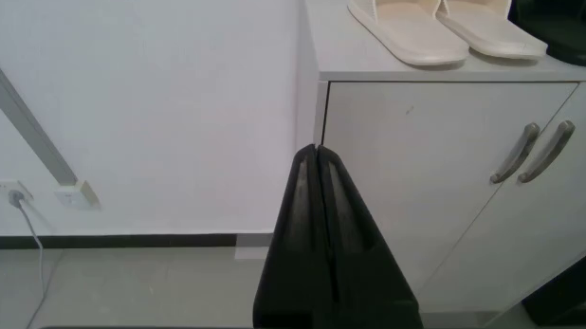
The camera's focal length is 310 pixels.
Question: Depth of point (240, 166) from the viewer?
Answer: 682 mm

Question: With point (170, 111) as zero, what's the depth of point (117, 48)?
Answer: -82 mm

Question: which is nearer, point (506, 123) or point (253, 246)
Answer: point (506, 123)

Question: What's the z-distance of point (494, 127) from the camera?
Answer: 311 mm

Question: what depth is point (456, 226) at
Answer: 434 mm

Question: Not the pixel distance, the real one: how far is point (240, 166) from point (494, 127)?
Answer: 490 mm

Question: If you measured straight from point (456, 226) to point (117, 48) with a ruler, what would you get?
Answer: 587 mm

